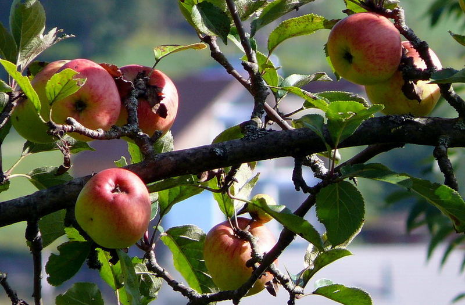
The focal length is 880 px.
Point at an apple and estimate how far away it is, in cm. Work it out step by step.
Pixel: (29, 111)
Endpoints: (27, 139), (50, 63)
Size in the image = sqrt((50 - 27)^2 + (139 - 63)^2) = 79 px
Actual size ≈ 7.1 cm
Depth = focal length * actual size / size in the image = 880 * 7.1 / 79 = 79.1 cm
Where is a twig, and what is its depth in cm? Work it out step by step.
Pixel: (445, 164)
Endpoints: (439, 141), (453, 189)
Size in the image = sqrt((453 - 439)^2 + (189 - 141)^2) = 50 px
Actual size ≈ 4.2 cm
Depth = focal length * actual size / size in the image = 880 * 4.2 / 50 = 73.9 cm
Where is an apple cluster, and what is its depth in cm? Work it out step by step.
Pixel: (97, 100)
Endpoints: (14, 108), (177, 93)
Size in the image = sqrt((177 - 14)^2 + (108 - 93)^2) = 164 px
Actual size ≈ 14.5 cm
Depth = focal length * actual size / size in the image = 880 * 14.5 / 164 = 77.8 cm
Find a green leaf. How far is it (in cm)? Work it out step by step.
Pixel: (54, 146)
Endpoints: (22, 148), (93, 149)
Size in the image = sqrt((93 - 22)^2 + (149 - 148)^2) = 71 px
Actual size ≈ 7.2 cm
Depth = focal length * actual size / size in the image = 880 * 7.2 / 71 = 89.2 cm
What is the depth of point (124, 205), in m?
0.705
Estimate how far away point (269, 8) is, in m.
0.853
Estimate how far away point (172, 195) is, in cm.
90.5
